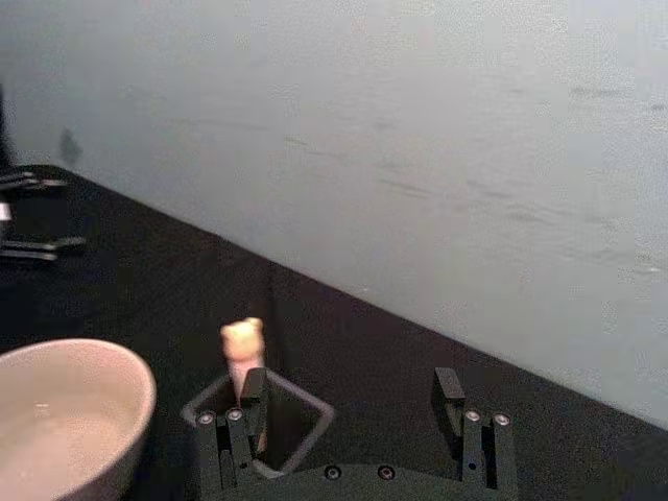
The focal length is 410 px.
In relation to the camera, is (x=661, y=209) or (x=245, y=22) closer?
(x=661, y=209)

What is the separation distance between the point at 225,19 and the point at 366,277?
0.358 meters

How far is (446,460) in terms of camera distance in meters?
0.357

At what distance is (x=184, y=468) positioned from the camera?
0.328 metres

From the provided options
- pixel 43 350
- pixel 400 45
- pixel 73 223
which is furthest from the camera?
pixel 73 223

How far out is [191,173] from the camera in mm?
617

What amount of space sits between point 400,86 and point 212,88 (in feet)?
0.856

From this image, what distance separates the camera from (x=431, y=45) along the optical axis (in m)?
0.390

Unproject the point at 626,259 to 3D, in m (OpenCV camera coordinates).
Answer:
(0.272, 0.008, 0.374)

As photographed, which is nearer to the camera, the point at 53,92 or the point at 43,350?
the point at 43,350

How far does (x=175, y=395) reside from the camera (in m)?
0.383

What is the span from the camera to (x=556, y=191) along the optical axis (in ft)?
1.253

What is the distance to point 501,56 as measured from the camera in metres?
0.364

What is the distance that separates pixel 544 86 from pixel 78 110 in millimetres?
712

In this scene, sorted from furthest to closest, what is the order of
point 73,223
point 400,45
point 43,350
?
point 73,223, point 400,45, point 43,350

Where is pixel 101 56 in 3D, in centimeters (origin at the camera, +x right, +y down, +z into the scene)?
(-35.0, -29.6, 62.1)

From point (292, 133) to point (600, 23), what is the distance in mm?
319

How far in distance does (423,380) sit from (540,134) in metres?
0.264

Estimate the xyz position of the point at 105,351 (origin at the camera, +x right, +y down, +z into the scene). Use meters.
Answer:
(-0.172, 0.077, 0.312)

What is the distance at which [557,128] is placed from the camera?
0.363 m

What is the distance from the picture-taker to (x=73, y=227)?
0.602 metres

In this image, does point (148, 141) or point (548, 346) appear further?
point (148, 141)

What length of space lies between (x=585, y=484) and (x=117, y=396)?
1.304 ft
